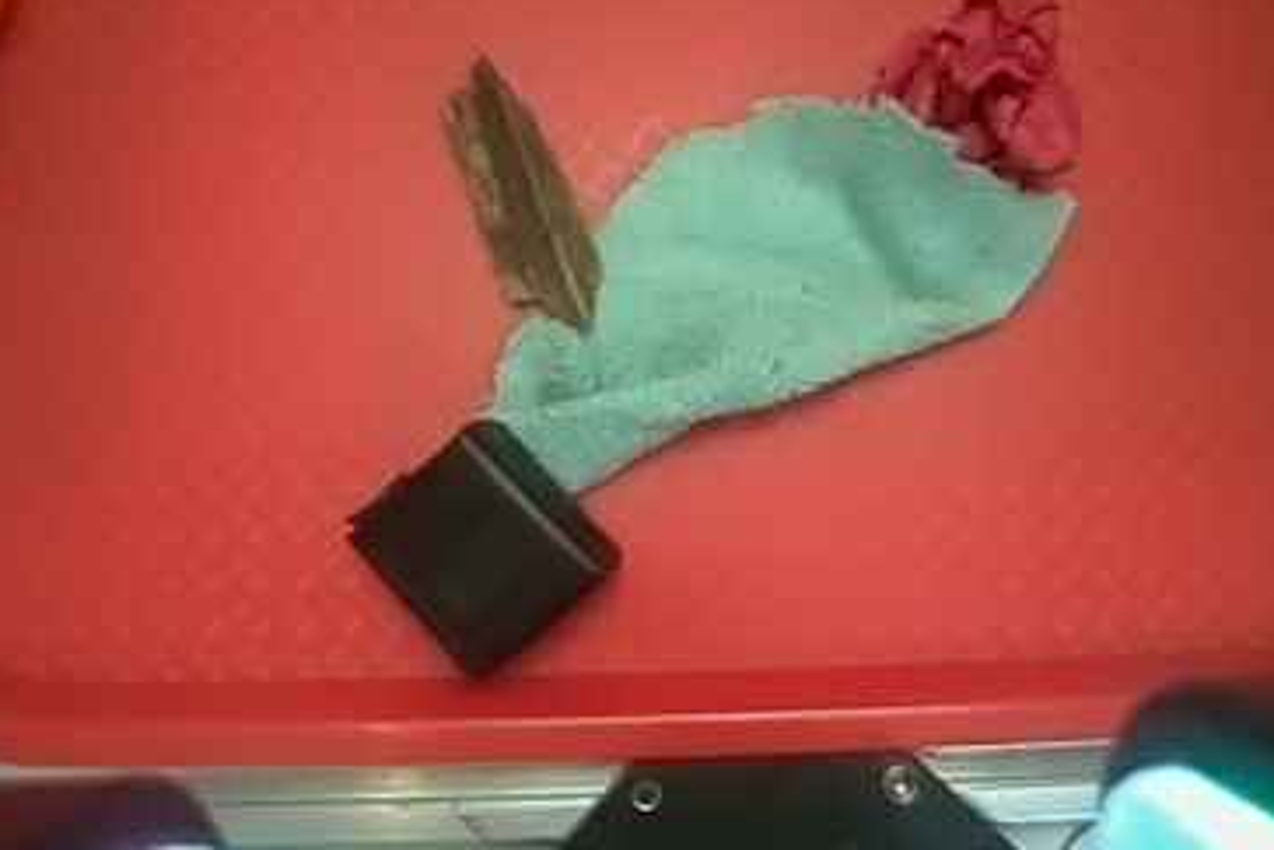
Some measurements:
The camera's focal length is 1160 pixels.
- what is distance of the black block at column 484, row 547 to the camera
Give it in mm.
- 265 millimeters.
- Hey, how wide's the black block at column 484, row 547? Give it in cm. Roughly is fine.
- 4 centimeters.
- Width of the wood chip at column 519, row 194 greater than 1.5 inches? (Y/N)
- N.
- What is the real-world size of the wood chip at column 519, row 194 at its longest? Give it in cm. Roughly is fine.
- 7 centimeters.
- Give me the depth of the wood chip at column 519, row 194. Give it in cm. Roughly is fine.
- 28 centimeters.
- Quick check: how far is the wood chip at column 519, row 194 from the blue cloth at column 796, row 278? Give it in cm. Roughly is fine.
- 7 centimeters.
